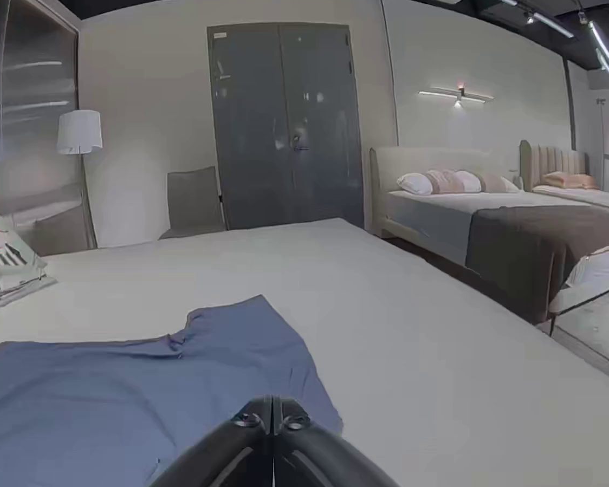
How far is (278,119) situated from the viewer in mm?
2824

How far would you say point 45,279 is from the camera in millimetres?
820

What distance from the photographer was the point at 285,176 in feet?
9.725

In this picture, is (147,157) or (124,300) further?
(147,157)

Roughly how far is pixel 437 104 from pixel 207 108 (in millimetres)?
2459

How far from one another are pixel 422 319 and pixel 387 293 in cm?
12.7

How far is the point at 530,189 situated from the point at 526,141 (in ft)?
2.148

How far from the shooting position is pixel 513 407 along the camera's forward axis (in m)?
0.289

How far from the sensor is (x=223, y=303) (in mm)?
632

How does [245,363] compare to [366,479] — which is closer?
[366,479]

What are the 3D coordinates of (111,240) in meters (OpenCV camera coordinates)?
(-1.906, -0.059, 2.667)

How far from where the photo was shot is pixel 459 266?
1951mm

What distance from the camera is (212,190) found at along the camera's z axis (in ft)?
6.910

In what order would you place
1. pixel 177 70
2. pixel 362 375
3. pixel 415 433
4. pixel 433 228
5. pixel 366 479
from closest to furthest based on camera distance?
1. pixel 366 479
2. pixel 415 433
3. pixel 362 375
4. pixel 433 228
5. pixel 177 70

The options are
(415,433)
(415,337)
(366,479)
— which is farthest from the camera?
(415,337)

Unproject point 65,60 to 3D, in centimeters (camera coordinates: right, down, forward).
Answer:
(-220.9, -181.2, 199.5)

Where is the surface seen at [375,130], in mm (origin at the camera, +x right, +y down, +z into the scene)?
(750, -1176, 3045)

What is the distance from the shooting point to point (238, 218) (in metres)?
2.950

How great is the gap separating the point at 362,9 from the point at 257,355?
3620mm

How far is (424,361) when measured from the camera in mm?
406

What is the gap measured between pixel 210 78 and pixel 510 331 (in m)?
3.013

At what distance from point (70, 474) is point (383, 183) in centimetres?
303.4

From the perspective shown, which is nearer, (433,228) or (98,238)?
(433,228)
